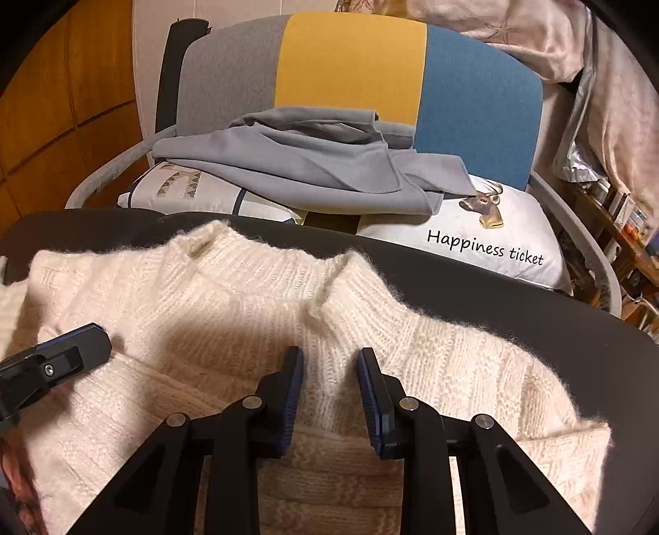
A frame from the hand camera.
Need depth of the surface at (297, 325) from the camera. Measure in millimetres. Somewhere near 126 millimetres.
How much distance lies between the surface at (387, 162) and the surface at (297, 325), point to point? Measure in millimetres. Roughly 462 millimetres in a straight line.
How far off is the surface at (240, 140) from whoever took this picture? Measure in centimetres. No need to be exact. 46 centimetres from the camera.
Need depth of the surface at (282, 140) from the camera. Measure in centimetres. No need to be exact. Depth: 47 centimetres.
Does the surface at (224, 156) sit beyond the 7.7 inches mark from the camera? yes
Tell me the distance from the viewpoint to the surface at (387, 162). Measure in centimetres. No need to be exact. Estimated at 47 centimetres.
